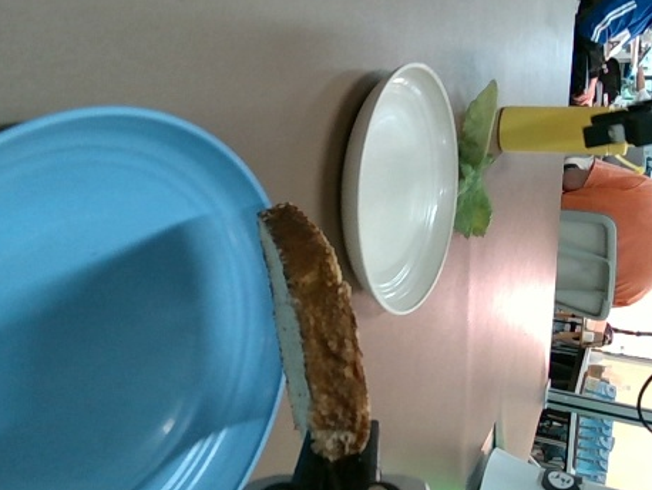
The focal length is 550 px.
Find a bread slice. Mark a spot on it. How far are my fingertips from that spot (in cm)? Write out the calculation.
Where the fingertips would meet: at (344, 452), depth ≈ 16.4 cm
Bread slice: at (312, 308), depth ≈ 12.7 cm
Ahead = object depth − fingertip depth = 12.7 − 16.4 = -3.7 cm
Right of the fingertips ≈ -0.5 cm
Down from the fingertips ≈ -4.7 cm
Distance = √(ahead² + right² + down²) = √((-3.7)² + (-0.5)² + (-4.7)²) = 6.0 cm
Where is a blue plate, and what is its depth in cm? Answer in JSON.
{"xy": [100, 372], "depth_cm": 21.6}
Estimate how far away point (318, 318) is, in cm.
12.6
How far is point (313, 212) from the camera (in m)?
0.363
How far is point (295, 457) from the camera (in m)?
0.370
